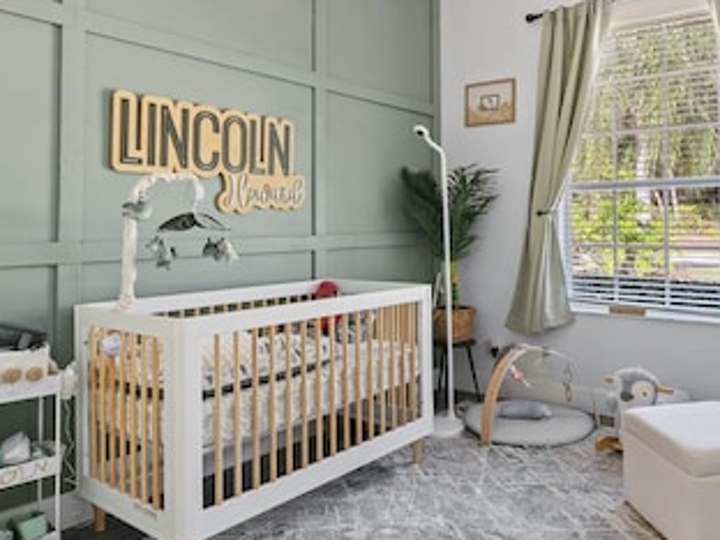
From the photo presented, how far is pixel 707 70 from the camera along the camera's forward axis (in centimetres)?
302

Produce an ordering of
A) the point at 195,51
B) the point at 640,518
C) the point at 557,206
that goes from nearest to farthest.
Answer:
the point at 640,518
the point at 195,51
the point at 557,206

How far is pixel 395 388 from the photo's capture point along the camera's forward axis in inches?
110

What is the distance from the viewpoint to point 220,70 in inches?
116

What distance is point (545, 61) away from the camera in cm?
352

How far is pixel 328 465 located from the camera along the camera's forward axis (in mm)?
2485

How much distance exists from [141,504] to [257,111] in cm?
180

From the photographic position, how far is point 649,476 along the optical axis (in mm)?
2154

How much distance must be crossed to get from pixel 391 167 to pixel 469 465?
1868mm

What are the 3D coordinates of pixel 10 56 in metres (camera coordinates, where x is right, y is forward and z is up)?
(-1.21, 2.33, 0.77)

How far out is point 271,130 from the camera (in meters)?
3.16

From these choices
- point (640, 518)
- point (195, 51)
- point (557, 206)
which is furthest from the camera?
point (557, 206)

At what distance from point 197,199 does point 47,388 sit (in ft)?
3.34

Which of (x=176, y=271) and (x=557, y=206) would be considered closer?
(x=176, y=271)

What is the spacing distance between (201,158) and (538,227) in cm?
194

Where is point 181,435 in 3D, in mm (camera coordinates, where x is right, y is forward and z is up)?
(-515, 2019, -482)

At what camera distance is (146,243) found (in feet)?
9.00

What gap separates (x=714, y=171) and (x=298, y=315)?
2354mm

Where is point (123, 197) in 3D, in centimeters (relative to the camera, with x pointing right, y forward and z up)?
(-94, 267, 32)

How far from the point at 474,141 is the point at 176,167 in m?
1.97

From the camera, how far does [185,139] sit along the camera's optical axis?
2.83 m

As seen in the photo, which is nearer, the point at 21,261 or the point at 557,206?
the point at 21,261
